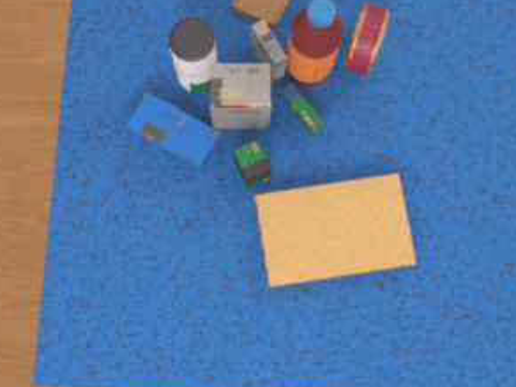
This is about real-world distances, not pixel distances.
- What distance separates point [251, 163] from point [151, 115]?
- ~6.0 inches
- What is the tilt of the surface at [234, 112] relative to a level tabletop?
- ~89 degrees
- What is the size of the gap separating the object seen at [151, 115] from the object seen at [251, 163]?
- ~1.2 inches
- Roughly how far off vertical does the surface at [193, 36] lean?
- ~90 degrees
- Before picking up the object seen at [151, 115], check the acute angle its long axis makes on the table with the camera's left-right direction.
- ~29 degrees
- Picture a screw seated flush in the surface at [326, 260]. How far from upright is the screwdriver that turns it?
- ~0 degrees
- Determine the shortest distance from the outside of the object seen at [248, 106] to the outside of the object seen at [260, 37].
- ~0.5 inches
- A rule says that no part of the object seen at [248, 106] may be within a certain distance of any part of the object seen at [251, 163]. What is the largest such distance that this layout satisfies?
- ~1.2 inches
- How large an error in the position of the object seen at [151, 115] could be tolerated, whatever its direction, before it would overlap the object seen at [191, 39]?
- ~1.3 inches
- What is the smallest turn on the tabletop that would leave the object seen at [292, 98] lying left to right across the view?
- ~52 degrees
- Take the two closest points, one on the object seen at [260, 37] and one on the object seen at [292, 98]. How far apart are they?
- ~0.7 inches
